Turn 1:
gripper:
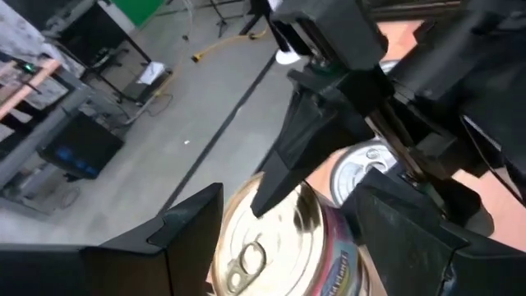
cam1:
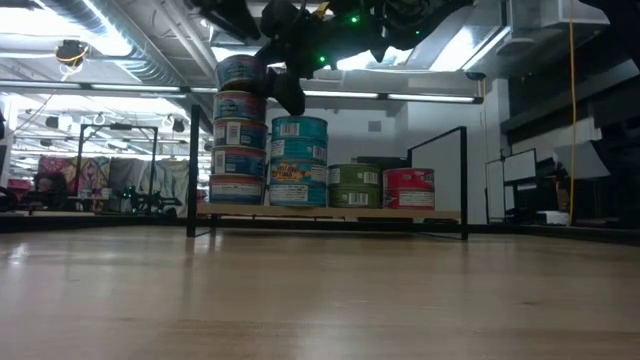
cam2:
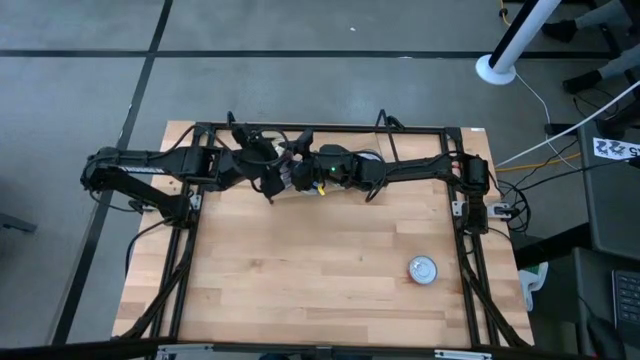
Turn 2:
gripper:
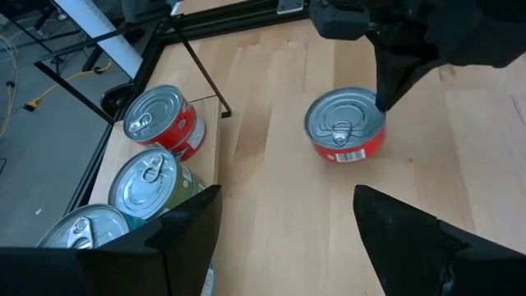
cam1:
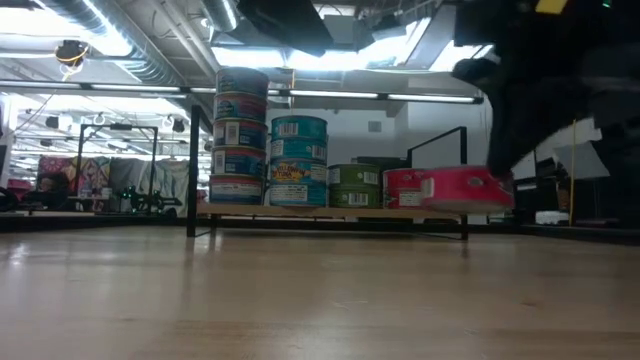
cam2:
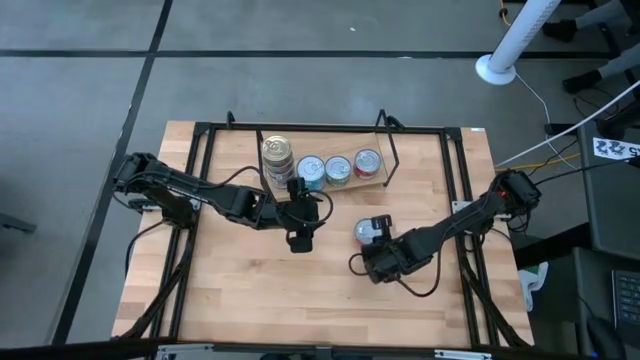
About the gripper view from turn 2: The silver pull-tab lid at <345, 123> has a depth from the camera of 11.0 inches.
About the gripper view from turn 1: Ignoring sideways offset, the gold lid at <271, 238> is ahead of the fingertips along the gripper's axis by 1.3 inches.
